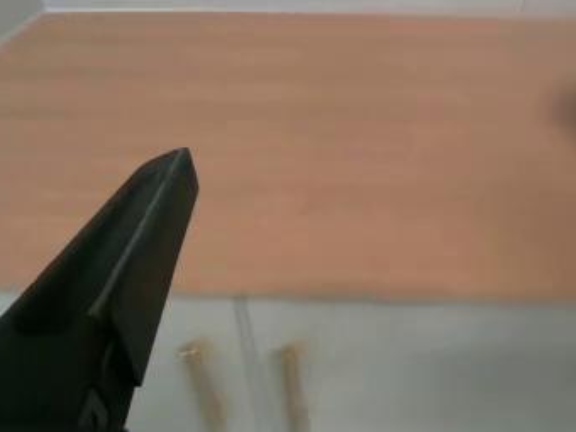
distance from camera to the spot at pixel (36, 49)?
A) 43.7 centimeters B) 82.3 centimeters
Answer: B)
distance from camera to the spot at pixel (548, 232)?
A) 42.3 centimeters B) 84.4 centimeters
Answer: A)
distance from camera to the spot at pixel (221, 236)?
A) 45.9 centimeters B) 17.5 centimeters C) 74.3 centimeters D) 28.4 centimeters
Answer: A)
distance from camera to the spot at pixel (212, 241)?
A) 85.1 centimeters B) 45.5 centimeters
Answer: B)
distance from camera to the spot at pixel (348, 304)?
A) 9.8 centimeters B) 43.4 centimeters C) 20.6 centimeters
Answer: B)
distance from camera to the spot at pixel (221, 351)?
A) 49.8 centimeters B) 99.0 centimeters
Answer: A)
